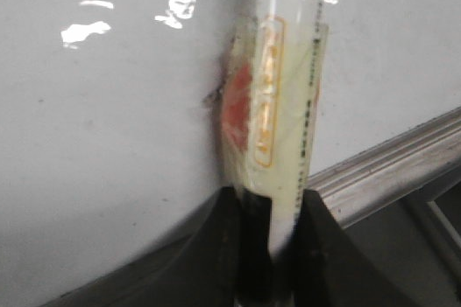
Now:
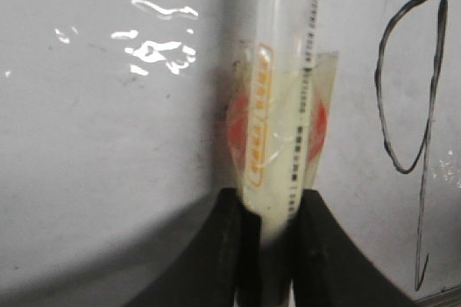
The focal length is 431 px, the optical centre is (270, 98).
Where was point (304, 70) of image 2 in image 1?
moved
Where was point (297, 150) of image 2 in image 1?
moved
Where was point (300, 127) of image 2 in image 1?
moved
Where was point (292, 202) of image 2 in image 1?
moved
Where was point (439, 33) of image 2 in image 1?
out of view
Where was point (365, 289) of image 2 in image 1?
on the gripper
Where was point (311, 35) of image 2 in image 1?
moved
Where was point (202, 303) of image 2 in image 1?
on the gripper
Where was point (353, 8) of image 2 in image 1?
out of view
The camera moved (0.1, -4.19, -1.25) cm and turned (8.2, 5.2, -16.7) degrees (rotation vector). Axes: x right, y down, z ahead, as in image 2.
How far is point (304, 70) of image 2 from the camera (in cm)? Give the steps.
In image 1: it moved, so can't triangulate
Depth by eye ≈ 9.9 cm
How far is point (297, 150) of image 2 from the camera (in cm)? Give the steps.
In image 1: it moved, so can't triangulate
Depth by eye ≈ 10.3 cm
